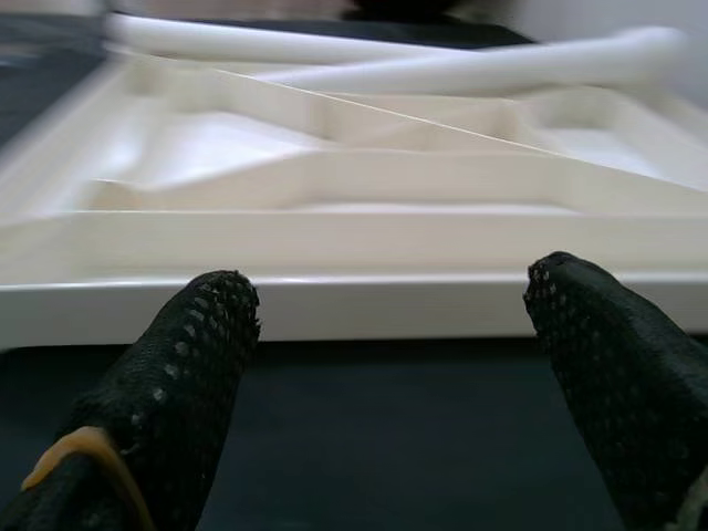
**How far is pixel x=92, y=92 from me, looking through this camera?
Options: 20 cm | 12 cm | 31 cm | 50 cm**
31 cm

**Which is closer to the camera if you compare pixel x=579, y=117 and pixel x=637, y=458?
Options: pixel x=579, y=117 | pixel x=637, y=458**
pixel x=637, y=458

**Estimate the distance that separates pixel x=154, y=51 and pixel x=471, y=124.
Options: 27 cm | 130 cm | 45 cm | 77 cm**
27 cm

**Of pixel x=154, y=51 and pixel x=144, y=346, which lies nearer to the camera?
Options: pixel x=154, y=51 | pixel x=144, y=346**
pixel x=144, y=346

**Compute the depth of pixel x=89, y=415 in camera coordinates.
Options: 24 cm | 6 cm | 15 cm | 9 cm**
6 cm

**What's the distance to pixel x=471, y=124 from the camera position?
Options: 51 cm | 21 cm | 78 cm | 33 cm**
33 cm

